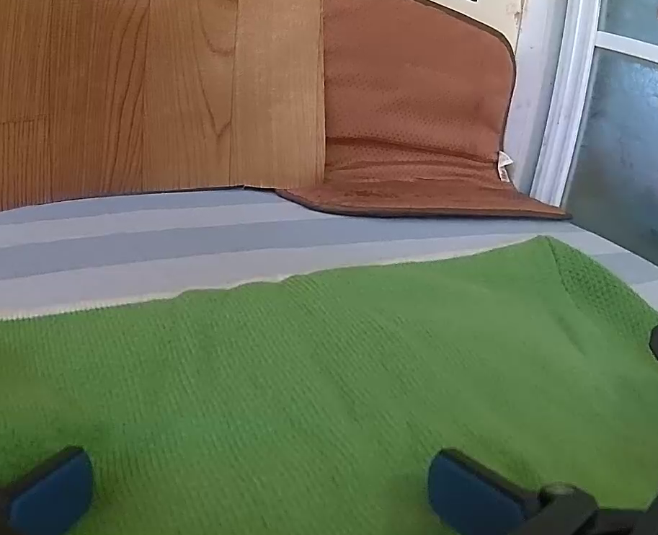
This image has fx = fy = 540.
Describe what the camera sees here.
A green cloth is spread over a striped surface, with a wood-grain panel and a cushioned mat behind it, a window at the right, and gripper fingers at the bottom.
Say which is more distant from the camera: the point at (482, 193) or the striped bed sheet seen at (38, 261). Answer in a sentence.
Comparing the striped bed sheet seen at (38, 261) and the point at (482, 193), the more distant object is the point at (482, 193).
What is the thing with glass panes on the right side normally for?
It normally lets light into a room.
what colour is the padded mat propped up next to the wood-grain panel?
reddish brown
Are the camera and the green garment seen at (254, 412) less than 11 centimetres apart?
no
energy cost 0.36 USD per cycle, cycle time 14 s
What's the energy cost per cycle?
The energy cost is 0.36 USD per cycle.
